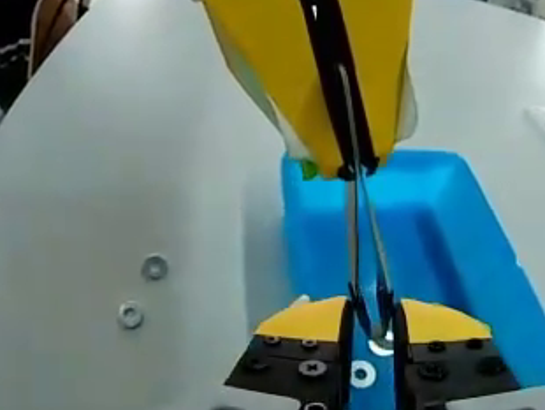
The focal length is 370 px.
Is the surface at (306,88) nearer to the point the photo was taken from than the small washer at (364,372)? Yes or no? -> yes
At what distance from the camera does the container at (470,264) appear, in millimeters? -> 209 mm.
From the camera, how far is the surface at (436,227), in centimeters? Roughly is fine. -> I'd say 24 cm.
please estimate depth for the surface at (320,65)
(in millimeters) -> 82 mm or so.
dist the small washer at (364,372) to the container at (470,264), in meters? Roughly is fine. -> Best guess: 0.09 m.
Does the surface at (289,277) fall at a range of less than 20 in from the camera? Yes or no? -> yes
